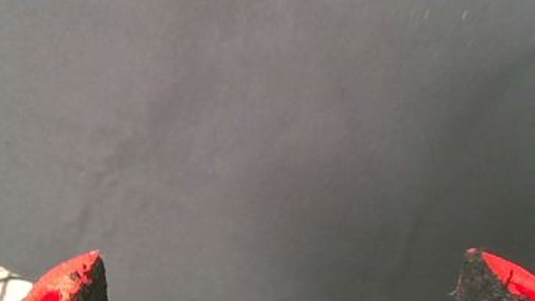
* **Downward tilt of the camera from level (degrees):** 72°
